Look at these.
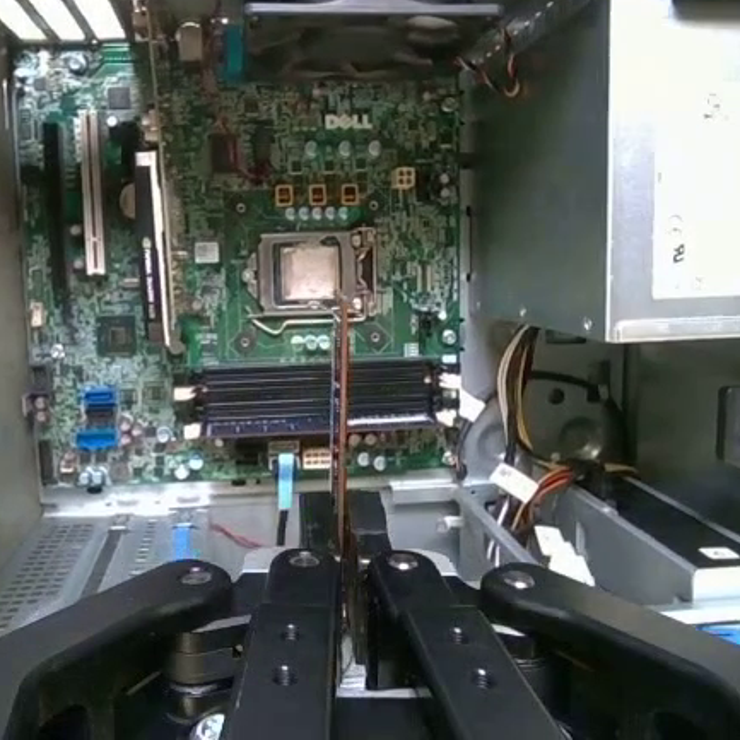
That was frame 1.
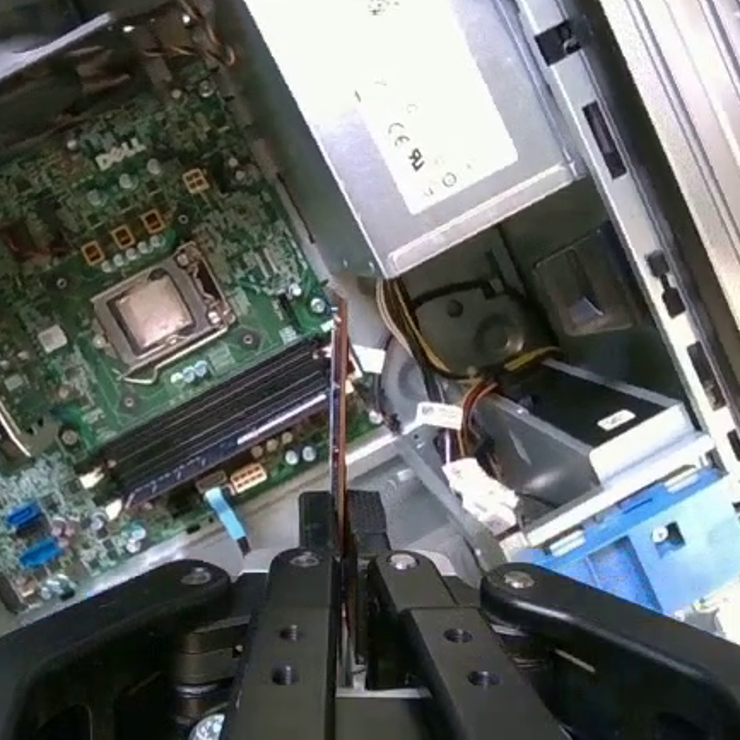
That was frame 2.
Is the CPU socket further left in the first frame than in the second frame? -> no
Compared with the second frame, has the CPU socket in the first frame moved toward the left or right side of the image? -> right
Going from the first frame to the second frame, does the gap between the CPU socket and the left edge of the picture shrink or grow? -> shrink
